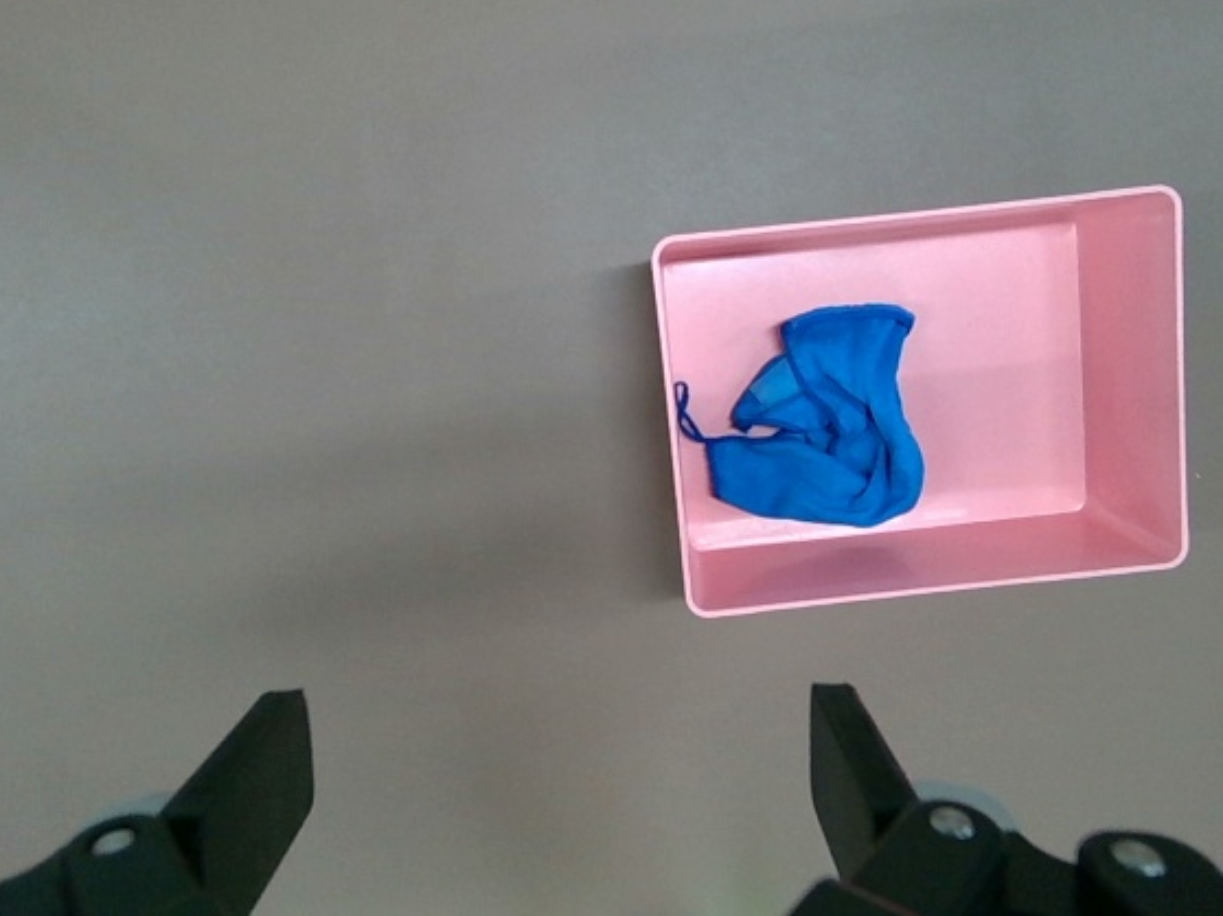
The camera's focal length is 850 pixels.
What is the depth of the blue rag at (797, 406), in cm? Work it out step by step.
True span ≈ 14.6 cm
Opposite edges: (791, 319), (806, 520)
Span in pixels = √((806 − 791)² + (520 − 319)²) = 202 px
Depth = focal length × true span / span in pixels = 850 × 14.6 / 202 = 61.4 cm
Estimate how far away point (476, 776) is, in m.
0.668
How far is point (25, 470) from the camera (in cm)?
63.7
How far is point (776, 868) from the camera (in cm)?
67.7
